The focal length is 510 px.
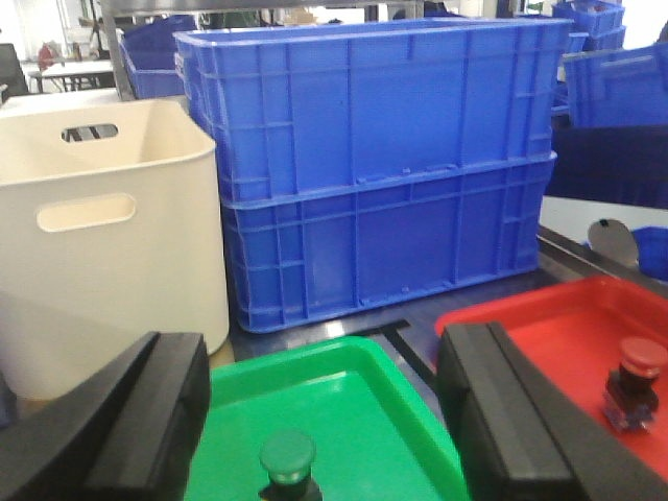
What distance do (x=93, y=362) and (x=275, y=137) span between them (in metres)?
0.285

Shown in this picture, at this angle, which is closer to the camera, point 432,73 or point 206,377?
point 206,377

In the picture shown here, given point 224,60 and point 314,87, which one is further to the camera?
point 314,87

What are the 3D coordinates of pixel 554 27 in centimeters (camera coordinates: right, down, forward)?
(26.0, -22.6, 58.0)

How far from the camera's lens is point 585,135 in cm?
72.6

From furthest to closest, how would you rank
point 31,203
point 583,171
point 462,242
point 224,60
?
point 583,171
point 462,242
point 224,60
point 31,203

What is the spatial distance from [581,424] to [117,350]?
503 millimetres

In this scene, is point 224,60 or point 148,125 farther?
point 148,125

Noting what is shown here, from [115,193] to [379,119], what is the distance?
0.909ft

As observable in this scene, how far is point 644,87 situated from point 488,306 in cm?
53.7

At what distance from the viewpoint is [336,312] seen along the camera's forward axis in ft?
2.044

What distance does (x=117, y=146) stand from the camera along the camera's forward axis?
76.0 cm

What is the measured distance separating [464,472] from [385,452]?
1.227 feet

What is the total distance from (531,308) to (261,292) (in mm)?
307

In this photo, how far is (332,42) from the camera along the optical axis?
0.502 metres

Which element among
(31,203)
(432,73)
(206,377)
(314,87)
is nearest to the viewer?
(206,377)

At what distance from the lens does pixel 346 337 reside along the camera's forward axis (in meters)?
0.539

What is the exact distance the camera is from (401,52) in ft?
1.748

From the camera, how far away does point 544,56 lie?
59.2 centimetres

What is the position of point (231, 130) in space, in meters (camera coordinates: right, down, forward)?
(-0.089, -0.097, 0.507)

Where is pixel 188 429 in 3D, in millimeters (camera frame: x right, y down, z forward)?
(-24, 37, 95)

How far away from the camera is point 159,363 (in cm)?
10.1

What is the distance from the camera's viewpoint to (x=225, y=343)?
0.589m
